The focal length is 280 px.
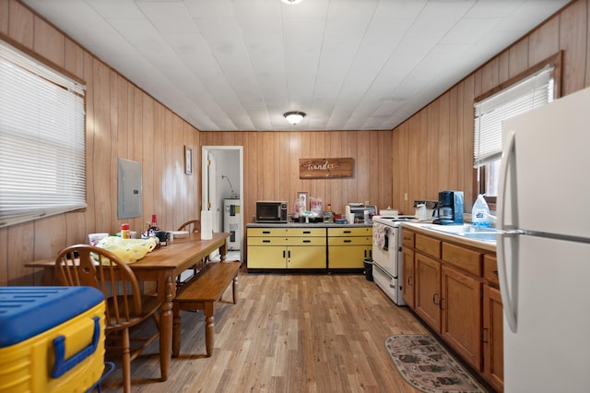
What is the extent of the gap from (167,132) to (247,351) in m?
2.87

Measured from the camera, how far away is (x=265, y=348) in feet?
7.25

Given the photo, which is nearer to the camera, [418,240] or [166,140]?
[418,240]

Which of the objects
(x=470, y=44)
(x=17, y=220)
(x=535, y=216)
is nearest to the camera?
(x=535, y=216)

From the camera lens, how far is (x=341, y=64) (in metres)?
2.50

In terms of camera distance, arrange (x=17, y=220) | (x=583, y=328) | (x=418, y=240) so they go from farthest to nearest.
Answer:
1. (x=418, y=240)
2. (x=17, y=220)
3. (x=583, y=328)

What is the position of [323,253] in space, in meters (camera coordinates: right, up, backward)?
(0.43, -0.87, -4.38)

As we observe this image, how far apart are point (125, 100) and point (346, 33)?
2178 mm

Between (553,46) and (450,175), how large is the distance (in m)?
1.45

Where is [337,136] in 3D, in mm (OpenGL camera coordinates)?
(744, 1048, -4926)

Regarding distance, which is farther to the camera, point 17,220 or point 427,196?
point 427,196

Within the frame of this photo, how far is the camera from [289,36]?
81.4 inches

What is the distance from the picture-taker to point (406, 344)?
88.7 inches

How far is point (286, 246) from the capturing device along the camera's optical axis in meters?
4.39

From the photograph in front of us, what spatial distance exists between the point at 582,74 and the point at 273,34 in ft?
6.33

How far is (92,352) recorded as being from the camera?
78cm

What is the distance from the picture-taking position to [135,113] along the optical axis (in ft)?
9.79

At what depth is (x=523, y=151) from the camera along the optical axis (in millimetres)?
1132

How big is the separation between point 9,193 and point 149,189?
5.31ft

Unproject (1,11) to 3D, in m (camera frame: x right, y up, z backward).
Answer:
(-1.65, 1.04, -1.59)

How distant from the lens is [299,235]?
439cm

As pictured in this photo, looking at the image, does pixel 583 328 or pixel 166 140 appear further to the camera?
pixel 166 140

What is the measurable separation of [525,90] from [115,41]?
3052mm
